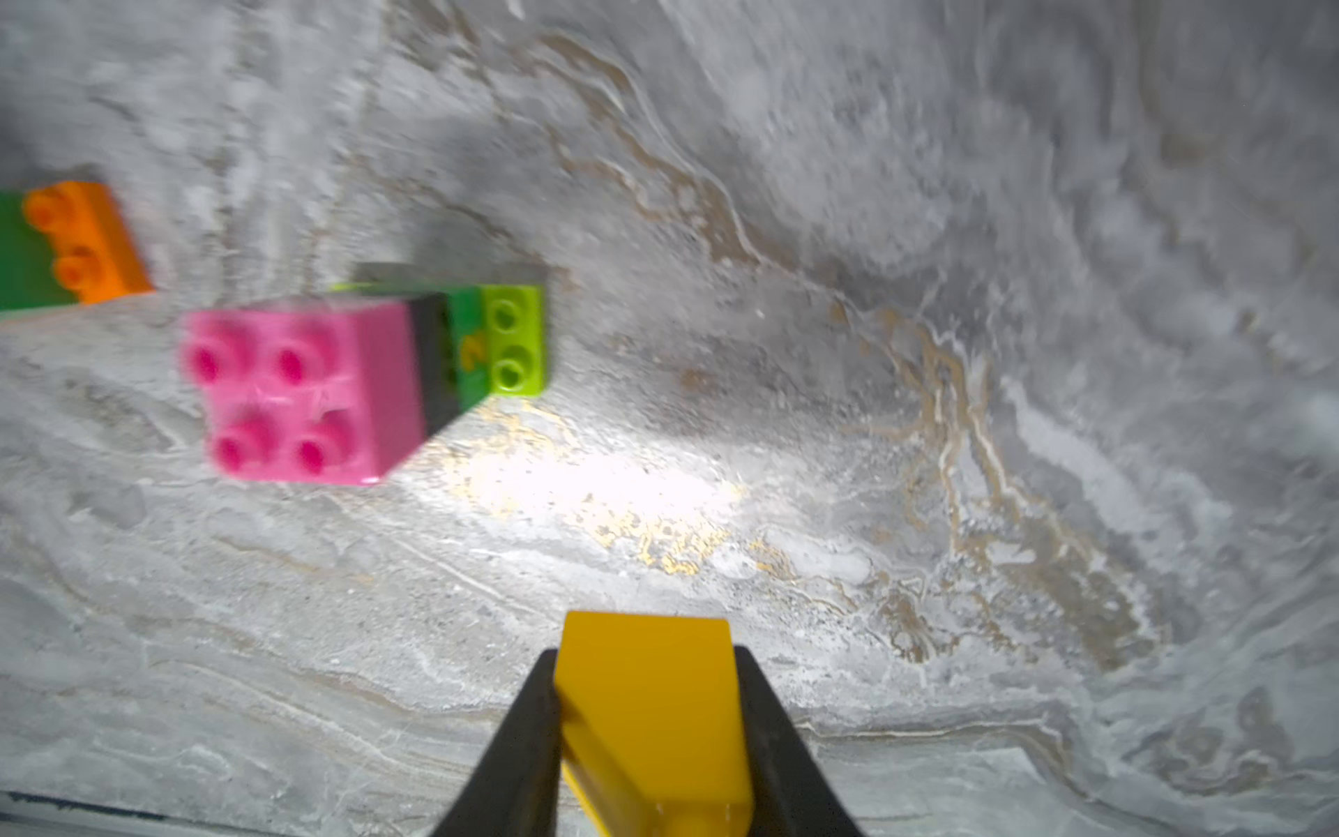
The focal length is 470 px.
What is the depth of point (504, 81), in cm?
13.0
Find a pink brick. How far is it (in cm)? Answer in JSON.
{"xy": [304, 370], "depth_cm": 8.6}
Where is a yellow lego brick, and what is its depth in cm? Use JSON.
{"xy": [644, 678], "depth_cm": 8.2}
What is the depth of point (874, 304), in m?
0.14
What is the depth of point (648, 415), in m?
0.15
